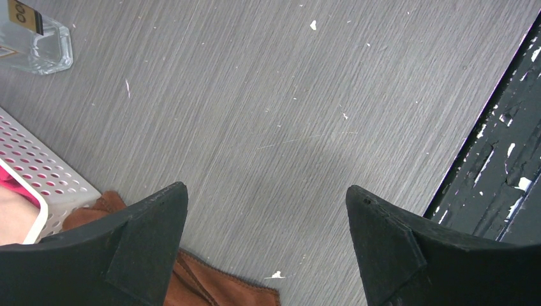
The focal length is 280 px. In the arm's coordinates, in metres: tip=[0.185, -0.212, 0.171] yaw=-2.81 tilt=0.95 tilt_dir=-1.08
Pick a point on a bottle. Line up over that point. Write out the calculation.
Bottle: at (36, 52)
Going straight down, the gripper lands at: (299, 179)
Gap right in the picture ≈ -0.312 m
Gap up in the picture ≈ 0.152 m
Picture right, in the arm's axes = (cos(yaw), sin(yaw)) = (cos(-2.81), sin(-2.81)) = (-0.946, -0.326)
Picture up, in the arm's axes = (-sin(yaw), cos(yaw)) = (0.326, -0.946)
Move = gap right · picture right + gap up · picture up = -0.312 · (-0.946, -0.326) + 0.152 · (0.326, -0.946) = (0.345, -0.042) m
Goal = tip + move = (0.185, -0.212) + (0.345, -0.042) = (0.530, -0.254) m
Length of the move = √(0.345² + (-0.042)²) = 0.348 m
Lined up already (within 0.02 m)? 0.348 ≥ 0.02, so no
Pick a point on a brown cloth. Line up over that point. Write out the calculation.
Brown cloth: at (201, 286)
Going straight down, the gripper lands at: (299, 179)
Gap right in the picture ≈ -0.108 m
Gap up in the picture ≈ -0.120 m
Picture right, in the arm's axes = (cos(yaw), sin(yaw)) = (cos(-2.81), sin(-2.81)) = (-0.946, -0.326)
Picture up, in the arm's axes = (-sin(yaw), cos(yaw)) = (0.326, -0.946)
Move = gap right · picture right + gap up · picture up = -0.108 · (-0.946, -0.326) + (-0.120) · (0.326, -0.946) = (0.063, 0.149) m
Goal = tip + move = (0.185, -0.212) + (0.063, 0.149) = (0.248, -0.063) m
Length of the move = √(0.063² + 0.149²) = 0.162 m
Lined up already (within 0.02 m)? 0.162 ≥ 0.02, so no
